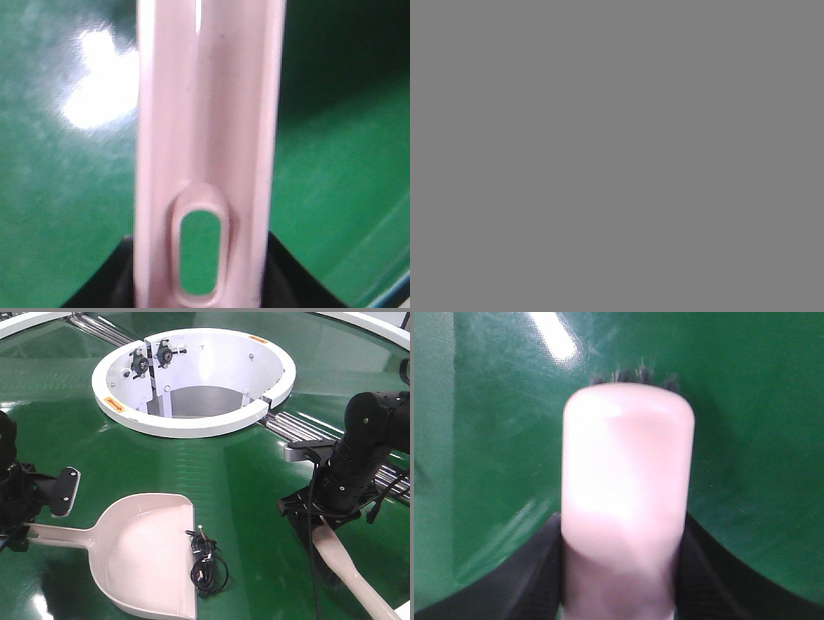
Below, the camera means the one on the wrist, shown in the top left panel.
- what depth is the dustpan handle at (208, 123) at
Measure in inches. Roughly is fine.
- around 5 in
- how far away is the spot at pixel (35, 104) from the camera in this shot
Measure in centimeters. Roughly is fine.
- around 18 cm
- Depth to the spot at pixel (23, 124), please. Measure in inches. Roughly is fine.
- around 7 in
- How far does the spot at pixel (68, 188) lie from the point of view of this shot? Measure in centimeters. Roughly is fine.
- around 20 cm
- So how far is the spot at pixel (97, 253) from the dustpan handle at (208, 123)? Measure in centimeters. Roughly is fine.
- around 13 cm
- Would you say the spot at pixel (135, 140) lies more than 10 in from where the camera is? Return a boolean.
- false
